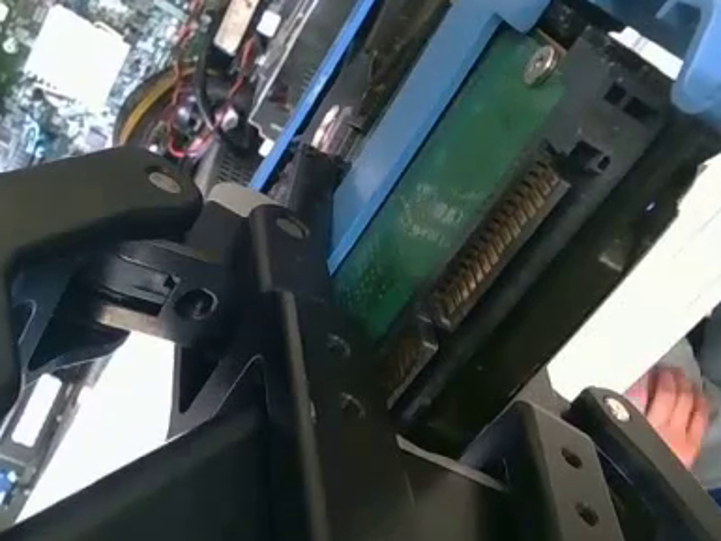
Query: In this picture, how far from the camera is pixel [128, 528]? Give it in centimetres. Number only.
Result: 6.6
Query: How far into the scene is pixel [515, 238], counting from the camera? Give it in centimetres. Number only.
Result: 10.2
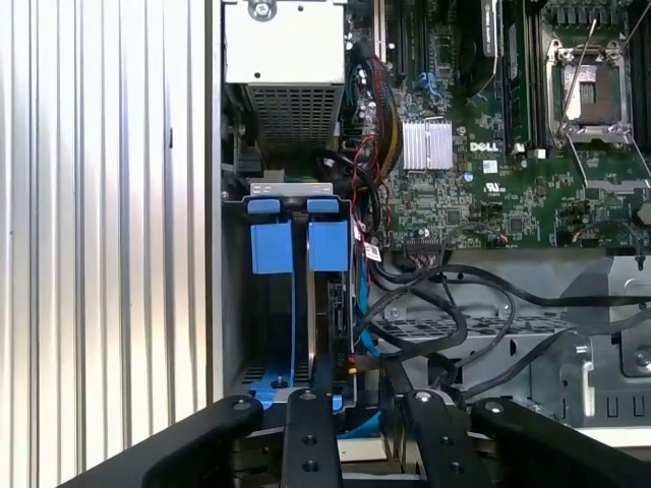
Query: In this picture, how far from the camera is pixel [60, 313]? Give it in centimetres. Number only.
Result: 34.9
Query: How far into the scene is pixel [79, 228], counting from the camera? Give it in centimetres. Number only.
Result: 35.4
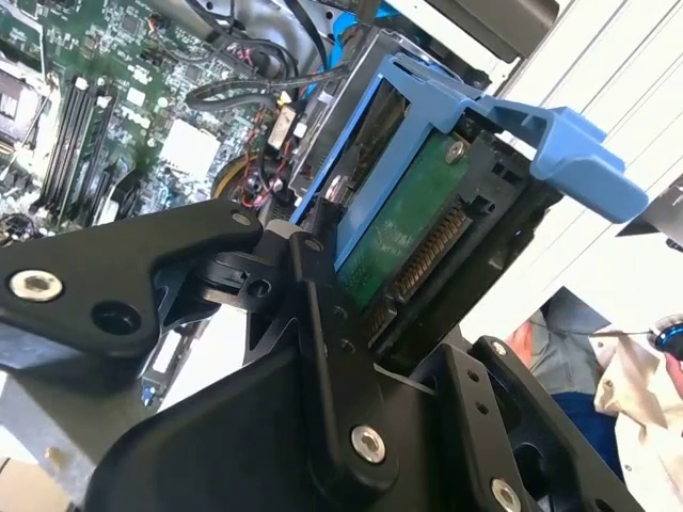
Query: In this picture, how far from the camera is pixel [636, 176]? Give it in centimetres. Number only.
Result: 43.4
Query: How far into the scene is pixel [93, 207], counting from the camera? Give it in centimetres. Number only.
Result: 42.4
